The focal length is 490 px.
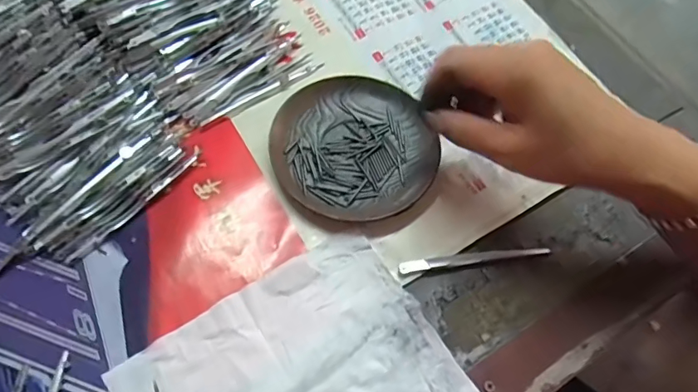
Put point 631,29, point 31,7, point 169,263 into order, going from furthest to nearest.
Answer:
point 631,29 → point 31,7 → point 169,263

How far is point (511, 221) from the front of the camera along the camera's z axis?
341mm

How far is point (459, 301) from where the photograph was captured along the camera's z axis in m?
0.317

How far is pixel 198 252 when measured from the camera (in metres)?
0.318

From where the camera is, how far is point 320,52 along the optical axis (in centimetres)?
39.8

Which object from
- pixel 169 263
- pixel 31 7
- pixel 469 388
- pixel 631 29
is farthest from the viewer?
pixel 631 29

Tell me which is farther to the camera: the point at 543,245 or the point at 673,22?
the point at 673,22

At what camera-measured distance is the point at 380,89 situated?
37.5cm

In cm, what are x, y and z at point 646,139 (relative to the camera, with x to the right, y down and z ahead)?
(15.3, -2.9, 25.2)

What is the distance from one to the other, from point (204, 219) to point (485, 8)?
0.303 m

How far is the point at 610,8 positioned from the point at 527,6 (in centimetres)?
7.6

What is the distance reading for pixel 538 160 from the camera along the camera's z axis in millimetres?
260

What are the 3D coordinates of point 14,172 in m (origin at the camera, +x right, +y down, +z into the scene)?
(-0.216, -0.015, 0.315)

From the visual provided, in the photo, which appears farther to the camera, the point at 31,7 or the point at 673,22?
the point at 673,22

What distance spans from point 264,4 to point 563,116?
25.4 centimetres

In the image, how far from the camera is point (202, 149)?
353 mm

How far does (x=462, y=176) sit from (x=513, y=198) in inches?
1.53

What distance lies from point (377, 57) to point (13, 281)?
30.3 cm

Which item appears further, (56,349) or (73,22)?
(73,22)

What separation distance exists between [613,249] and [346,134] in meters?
0.203

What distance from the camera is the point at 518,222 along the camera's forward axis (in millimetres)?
342

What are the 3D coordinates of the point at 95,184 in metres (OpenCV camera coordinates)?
(-0.166, -0.007, 0.320)

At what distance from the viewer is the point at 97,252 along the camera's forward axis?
317 mm
